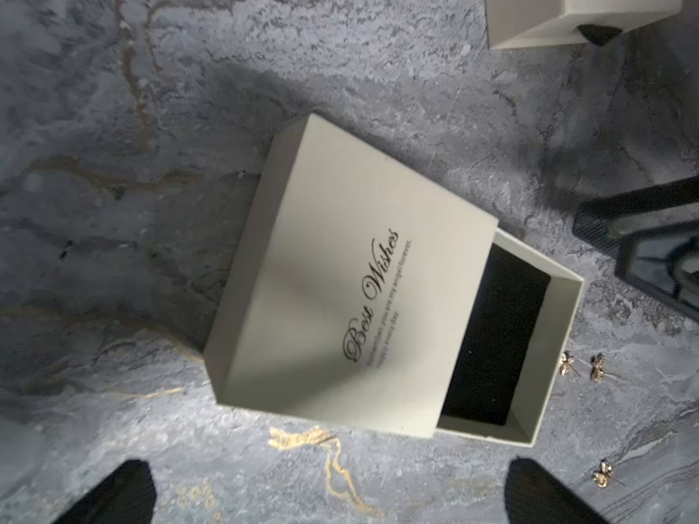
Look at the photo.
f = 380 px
sideways + vertical offset from gripper axis to the box seen at (x=393, y=317)
Answer in a sentence. Translate 2.0 centimetres to the right and 2.0 centimetres up.
What is the forward (approach-axis) distance from the jaw tips to the box seen at (x=393, y=317)? Tell me briefly. Something like 4.0 centimetres.
